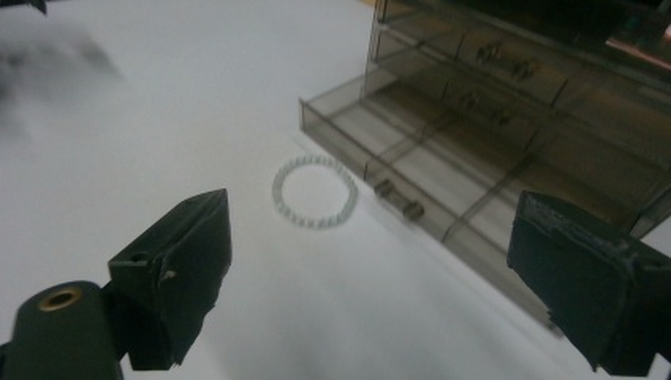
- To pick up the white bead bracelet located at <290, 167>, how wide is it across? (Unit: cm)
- about 6.0 centimetres
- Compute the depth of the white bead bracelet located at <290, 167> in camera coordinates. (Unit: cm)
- about 26.3 centimetres
